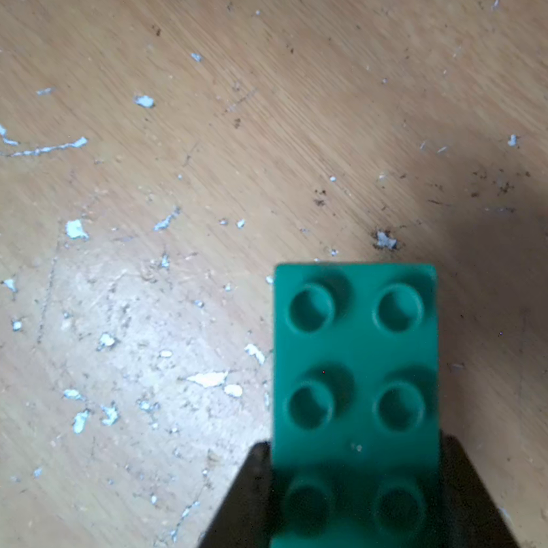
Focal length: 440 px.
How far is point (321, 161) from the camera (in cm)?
16.1
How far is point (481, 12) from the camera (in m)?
0.158
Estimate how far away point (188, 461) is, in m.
0.163
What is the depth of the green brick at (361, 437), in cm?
8.2
